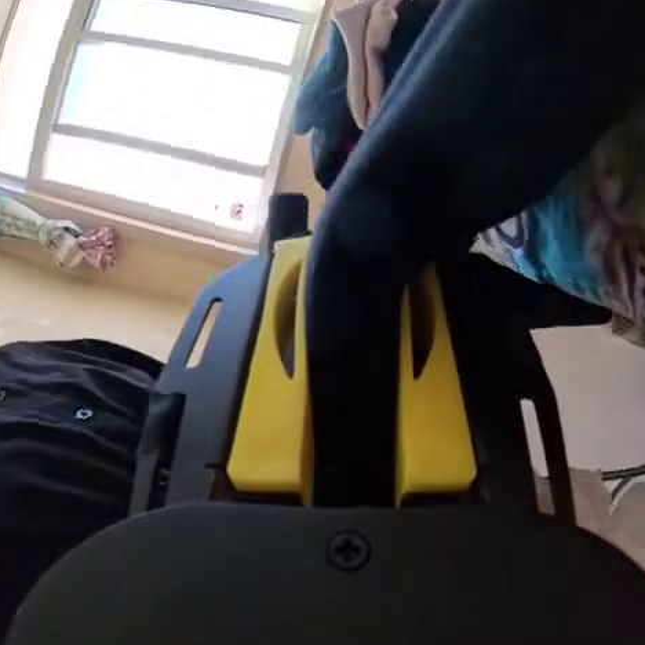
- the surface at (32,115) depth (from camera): 145.4 cm
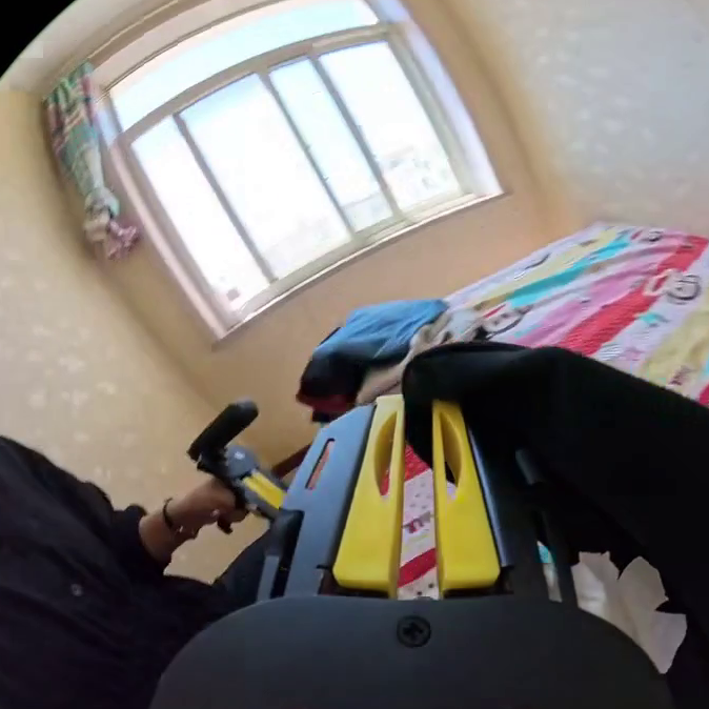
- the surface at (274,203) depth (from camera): 137.4 cm
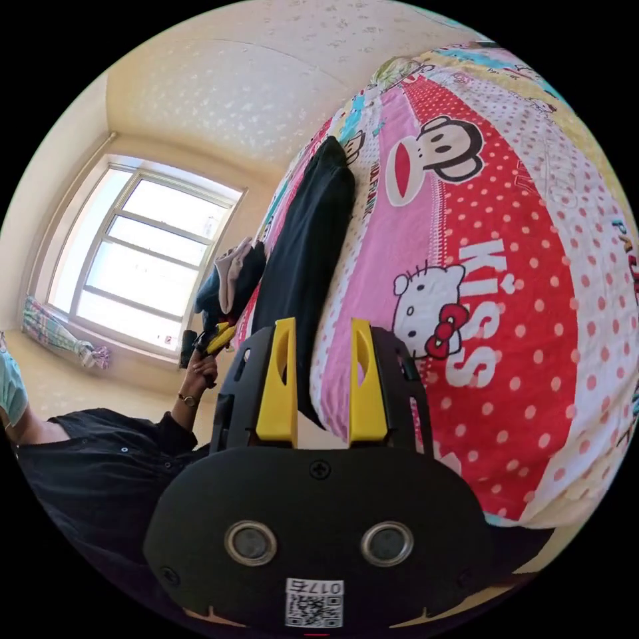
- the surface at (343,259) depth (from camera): 22.9 cm
